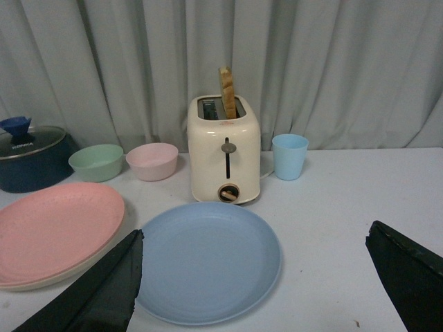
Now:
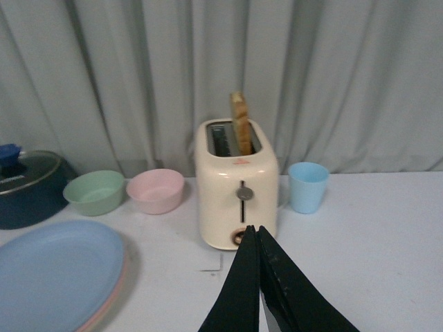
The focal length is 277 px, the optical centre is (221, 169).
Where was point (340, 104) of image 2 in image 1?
[319, 82]
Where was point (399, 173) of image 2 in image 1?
[376, 149]
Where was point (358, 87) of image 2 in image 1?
[335, 66]
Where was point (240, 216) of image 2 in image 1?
[226, 172]
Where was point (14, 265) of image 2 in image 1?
[25, 217]
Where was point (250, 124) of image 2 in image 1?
[237, 98]
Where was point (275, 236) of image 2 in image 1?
[259, 195]
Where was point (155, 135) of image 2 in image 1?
[152, 111]
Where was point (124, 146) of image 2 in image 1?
[124, 122]
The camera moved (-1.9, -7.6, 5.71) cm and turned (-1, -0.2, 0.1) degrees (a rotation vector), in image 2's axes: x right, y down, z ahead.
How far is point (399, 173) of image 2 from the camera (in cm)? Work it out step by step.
Same point in image 1: (376, 149)
Lens distortion: small
Corrected for the turn = (376, 149) rotated by (1, 0.2, -0.1) degrees = (377, 144)
Disparity in y = 144 - 173 = -29 px
Pixels from centre = 144 - 169 = -25 px
Depth = (focal length × move down - pixels from centre × move ahead) / disparity = (277 × (-7.6) - (-25) × 5.71) / (-29) = (-2105.2 - (-142.75)) / (-29) = -1962.45 / (-29) = 67.7 cm
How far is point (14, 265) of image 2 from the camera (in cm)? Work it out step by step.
Same point in image 1: (25, 217)
Lens distortion: small
Corrected for the turn = (25, 217) rotated by (1, 0.2, -0.1) degrees = (27, 212)
Disparity in y = 212 - 265 = -53 px
Pixels from centre = 212 - 169 = 43 px
Depth = (focal length × move down - pixels from centre × move ahead) / disparity = (277 × (-7.6) - 43 × 5.71) / (-53) = (-2105.2 - 245.53) / (-53) = -2350.73 / (-53) = 44.4 cm
